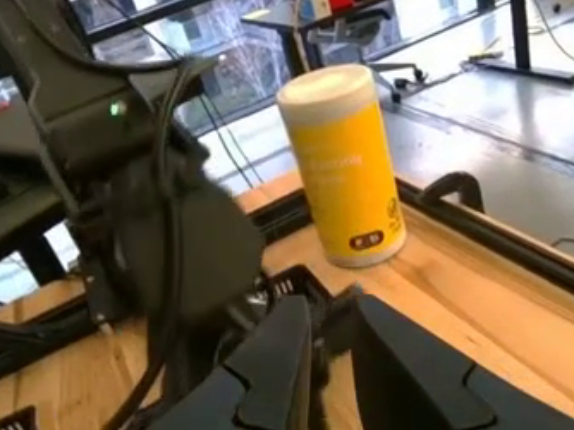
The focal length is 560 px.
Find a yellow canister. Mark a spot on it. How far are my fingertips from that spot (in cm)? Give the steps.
Where the fingertips would meet: pixel (338, 313), depth ≈ 10.9 cm
Yellow canister: pixel (329, 100), depth ≈ 56.0 cm
Forward = object depth - fingertip depth = 56.0 - 10.9 = 45.1 cm
Right of the fingertips ≈ 3.4 cm
Down from the fingertips ≈ -13.7 cm
Straight-line distance = sqrt(forward^2 + right^2 + down^2) = sqrt(45.1^2 + 3.4^2 + (-13.7)^2) = 47.3 cm
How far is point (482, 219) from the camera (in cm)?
65.1
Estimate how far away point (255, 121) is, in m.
3.755
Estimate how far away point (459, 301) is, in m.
0.565
